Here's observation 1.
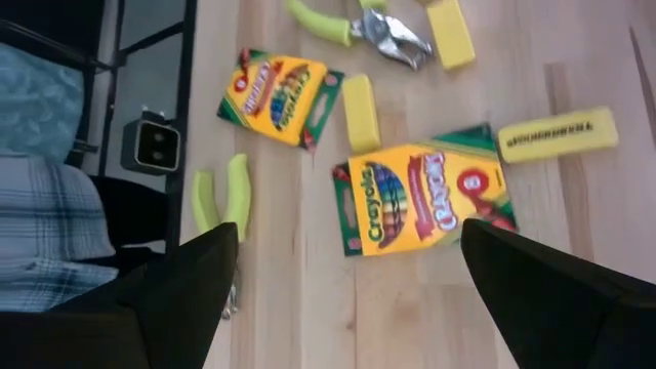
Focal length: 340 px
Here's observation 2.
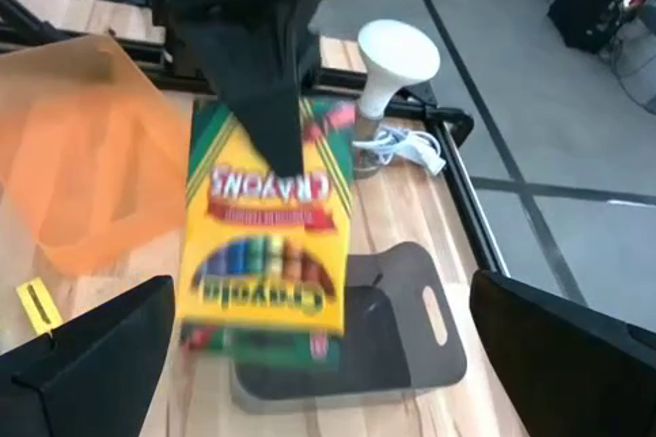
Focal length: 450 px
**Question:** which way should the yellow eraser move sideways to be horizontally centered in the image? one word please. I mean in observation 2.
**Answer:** Right.

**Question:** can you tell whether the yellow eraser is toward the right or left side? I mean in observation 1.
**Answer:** Right.

